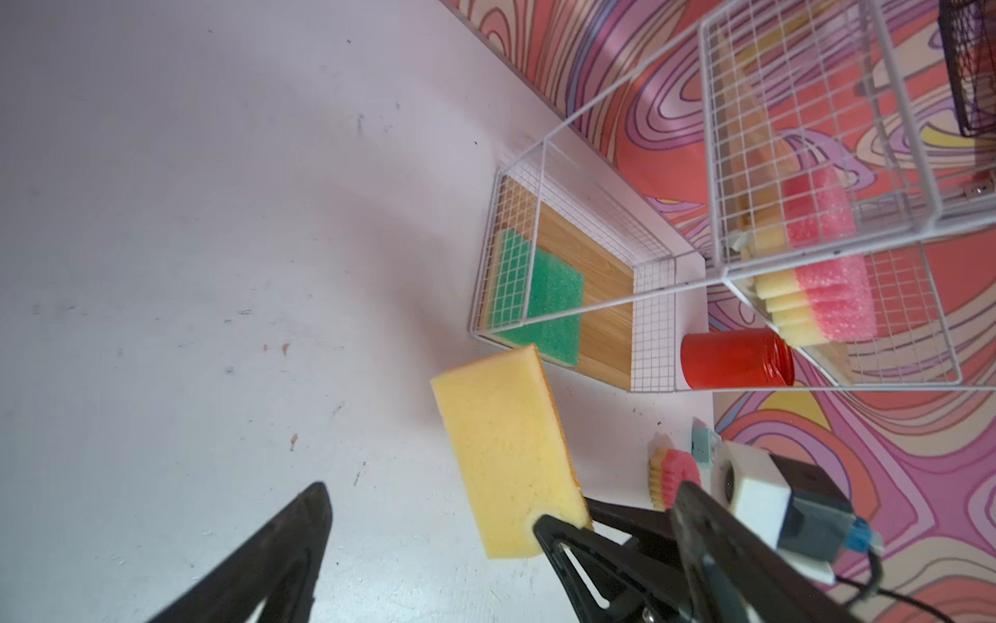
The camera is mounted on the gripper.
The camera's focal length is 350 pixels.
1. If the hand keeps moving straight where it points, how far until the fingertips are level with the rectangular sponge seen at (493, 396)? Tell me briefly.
I'd say 107 millimeters.
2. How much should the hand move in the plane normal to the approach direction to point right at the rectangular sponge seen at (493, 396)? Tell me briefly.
It's 4 millimeters to the left and 56 millimeters down.
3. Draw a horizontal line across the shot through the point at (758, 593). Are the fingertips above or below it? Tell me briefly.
In the shot, the fingertips are above the point at (758, 593).
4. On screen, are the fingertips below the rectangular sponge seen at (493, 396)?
Yes.
